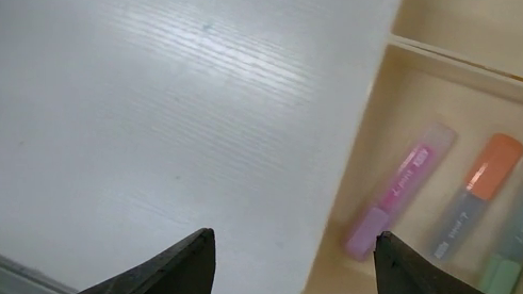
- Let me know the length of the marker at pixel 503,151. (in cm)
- Estimated 10.0 cm.
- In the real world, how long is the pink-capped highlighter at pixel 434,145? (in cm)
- Estimated 11.8 cm.
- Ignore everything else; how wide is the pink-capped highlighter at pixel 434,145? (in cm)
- About 2.1 cm, judging by the image.
